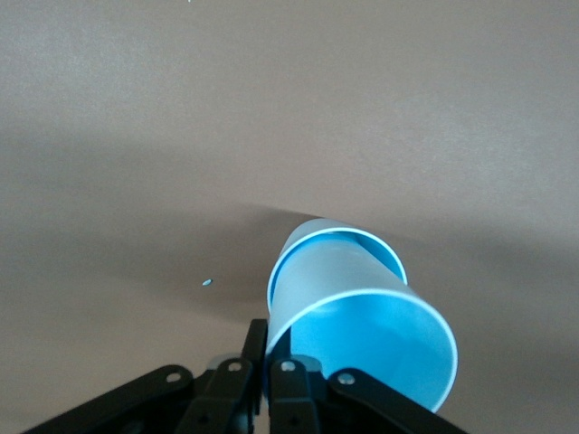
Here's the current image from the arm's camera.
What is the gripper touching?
The gripper's fingers appear to be pinching the rim of the nearer light blue cup.
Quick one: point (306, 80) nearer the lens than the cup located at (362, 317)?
No.
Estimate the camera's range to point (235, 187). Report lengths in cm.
25.8 centimetres.
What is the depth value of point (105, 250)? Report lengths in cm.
26.5 centimetres.
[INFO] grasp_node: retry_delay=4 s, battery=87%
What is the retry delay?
The retry delay is 4 s.
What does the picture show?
Two light blue cups, one partly inside the other, are at a black gripper above a plain greyish surface with a tiny blue speck on it.
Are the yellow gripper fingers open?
The gripper fingers are black, not yellow.
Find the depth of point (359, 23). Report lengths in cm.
23.9 centimetres.
